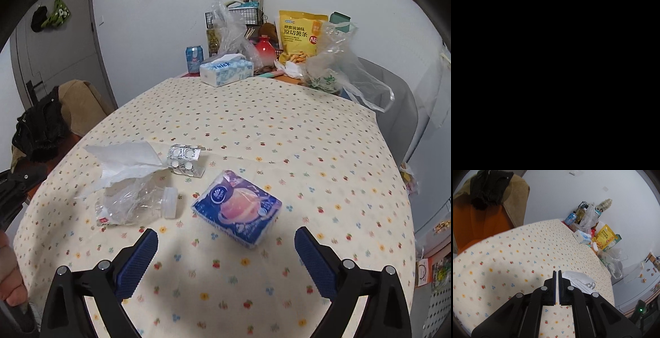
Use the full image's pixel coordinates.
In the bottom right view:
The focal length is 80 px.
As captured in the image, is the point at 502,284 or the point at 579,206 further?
the point at 579,206

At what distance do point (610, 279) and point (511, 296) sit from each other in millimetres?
693

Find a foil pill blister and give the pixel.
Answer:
[591,285]

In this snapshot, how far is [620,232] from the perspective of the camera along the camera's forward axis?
799mm

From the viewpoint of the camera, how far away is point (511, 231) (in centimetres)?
20.3

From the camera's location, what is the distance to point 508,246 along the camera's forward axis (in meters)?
0.172

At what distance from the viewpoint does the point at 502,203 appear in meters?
0.292

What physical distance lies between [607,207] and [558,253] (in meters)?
0.872

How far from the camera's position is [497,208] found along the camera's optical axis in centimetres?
29.4

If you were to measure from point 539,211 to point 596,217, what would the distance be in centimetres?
82.0

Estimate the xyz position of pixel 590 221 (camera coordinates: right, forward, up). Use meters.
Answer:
(0.297, 0.621, 0.275)

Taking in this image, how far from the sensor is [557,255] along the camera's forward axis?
11.20 inches

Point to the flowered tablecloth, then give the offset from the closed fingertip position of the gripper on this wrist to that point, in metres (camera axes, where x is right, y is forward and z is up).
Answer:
(511, 254), offset (-0.108, 0.039, 0.032)

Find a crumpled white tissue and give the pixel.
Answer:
(575, 277)

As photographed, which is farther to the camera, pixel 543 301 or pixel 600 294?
pixel 600 294

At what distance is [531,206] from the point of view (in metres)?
1.057

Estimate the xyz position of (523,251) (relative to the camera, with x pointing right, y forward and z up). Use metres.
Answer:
(-0.089, 0.200, 0.004)

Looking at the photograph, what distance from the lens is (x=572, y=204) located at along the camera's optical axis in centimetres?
88.2

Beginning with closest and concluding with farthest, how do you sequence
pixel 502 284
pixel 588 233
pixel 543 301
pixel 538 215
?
pixel 543 301 < pixel 502 284 < pixel 588 233 < pixel 538 215

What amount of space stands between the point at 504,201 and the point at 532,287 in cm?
43.1
